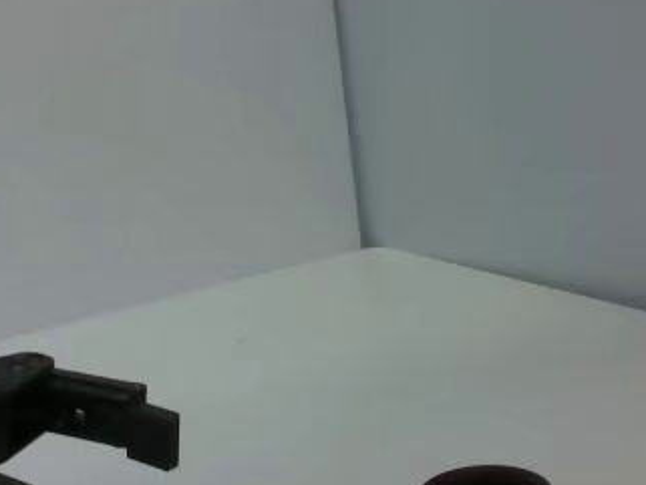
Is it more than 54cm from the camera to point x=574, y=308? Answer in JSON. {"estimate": true}
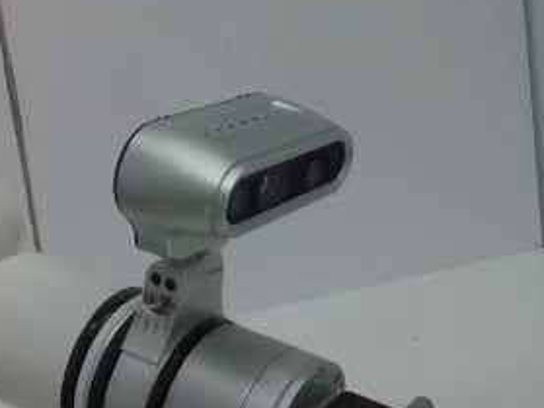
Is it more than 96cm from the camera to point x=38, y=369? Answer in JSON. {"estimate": false}
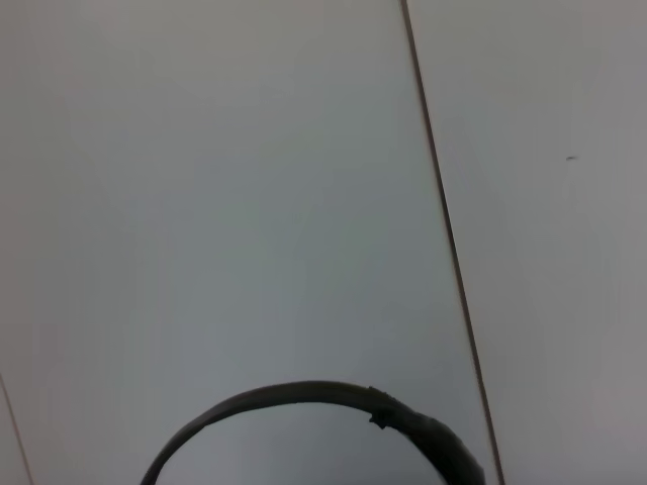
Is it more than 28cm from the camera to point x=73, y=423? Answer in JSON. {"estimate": true}
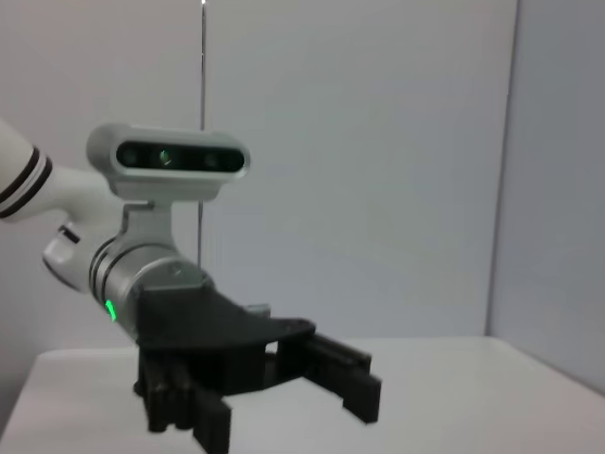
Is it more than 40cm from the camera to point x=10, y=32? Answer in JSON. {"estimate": true}
